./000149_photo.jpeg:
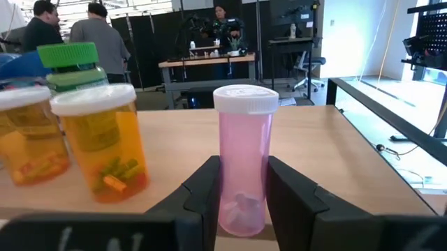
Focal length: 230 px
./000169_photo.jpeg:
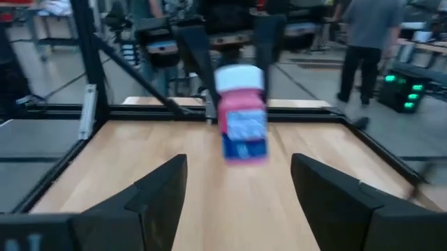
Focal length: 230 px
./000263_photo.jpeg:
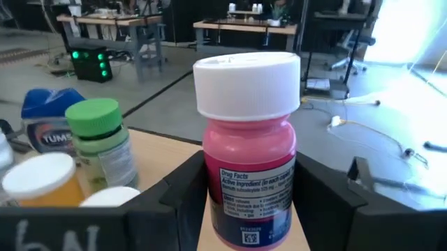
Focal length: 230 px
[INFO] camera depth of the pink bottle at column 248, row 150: 3.0 inches
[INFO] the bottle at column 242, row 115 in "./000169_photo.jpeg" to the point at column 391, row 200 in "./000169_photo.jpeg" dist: 4.2 inches
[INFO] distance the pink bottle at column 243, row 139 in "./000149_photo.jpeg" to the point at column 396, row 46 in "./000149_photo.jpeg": 189.2 inches
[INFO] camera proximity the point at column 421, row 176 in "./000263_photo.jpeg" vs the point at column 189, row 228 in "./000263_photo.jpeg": the point at column 189, row 228 in "./000263_photo.jpeg"
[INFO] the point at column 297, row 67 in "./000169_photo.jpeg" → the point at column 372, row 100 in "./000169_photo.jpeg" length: 77.3 inches
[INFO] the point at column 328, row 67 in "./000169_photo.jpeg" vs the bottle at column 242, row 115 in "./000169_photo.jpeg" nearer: the bottle at column 242, row 115 in "./000169_photo.jpeg"
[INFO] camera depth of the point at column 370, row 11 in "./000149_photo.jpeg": 146.8 inches
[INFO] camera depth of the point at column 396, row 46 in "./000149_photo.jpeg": 146.0 inches
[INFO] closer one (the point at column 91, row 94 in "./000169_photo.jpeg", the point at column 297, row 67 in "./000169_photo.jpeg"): the point at column 91, row 94 in "./000169_photo.jpeg"
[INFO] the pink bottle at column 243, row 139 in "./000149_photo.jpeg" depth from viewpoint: 3.7 inches
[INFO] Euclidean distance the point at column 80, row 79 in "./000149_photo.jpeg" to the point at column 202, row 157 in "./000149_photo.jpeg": 4.9 inches
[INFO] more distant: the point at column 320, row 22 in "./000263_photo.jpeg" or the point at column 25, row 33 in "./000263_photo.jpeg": the point at column 25, row 33 in "./000263_photo.jpeg"
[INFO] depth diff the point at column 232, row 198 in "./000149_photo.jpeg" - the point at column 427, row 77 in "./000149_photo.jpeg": -128.4 inches
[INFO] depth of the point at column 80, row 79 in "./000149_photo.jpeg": 7.6 inches
